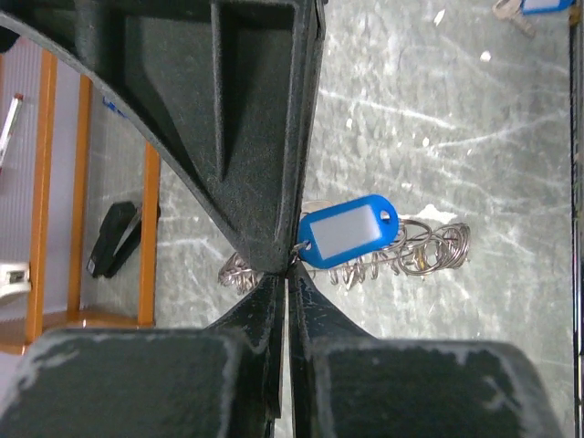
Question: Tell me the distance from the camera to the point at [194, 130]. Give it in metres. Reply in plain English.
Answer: 0.107 m.

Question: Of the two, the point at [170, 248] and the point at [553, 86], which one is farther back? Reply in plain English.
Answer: The point at [170, 248] is the farther one.

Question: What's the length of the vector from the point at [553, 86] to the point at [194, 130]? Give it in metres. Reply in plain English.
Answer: Looks like 0.398 m.

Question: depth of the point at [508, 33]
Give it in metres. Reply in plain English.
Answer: Roughly 0.373 m from the viewpoint.

